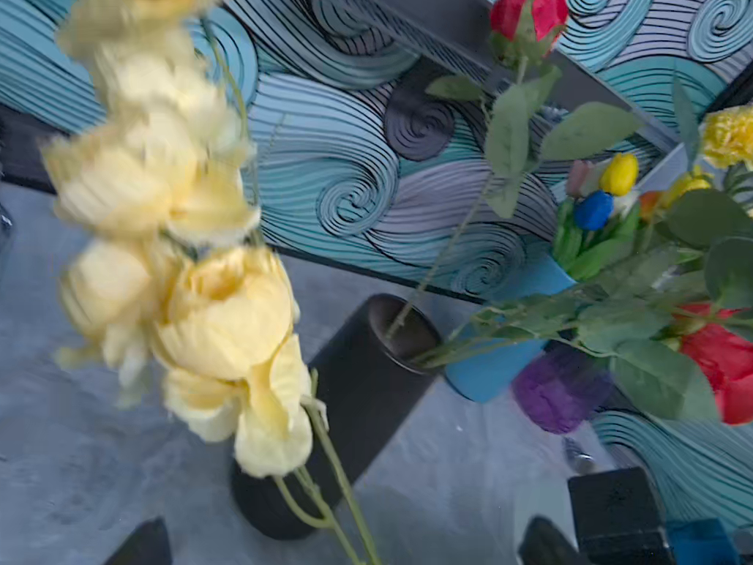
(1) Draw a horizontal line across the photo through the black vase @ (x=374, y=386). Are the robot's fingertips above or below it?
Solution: The robot's fingertips appear below the black vase @ (x=374, y=386) in the photo.
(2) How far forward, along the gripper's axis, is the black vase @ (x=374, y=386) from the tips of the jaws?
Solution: That'd be 200mm.
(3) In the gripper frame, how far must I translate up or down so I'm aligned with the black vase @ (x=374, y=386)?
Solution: Shift 137mm down.
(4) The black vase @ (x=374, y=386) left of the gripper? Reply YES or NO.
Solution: NO.
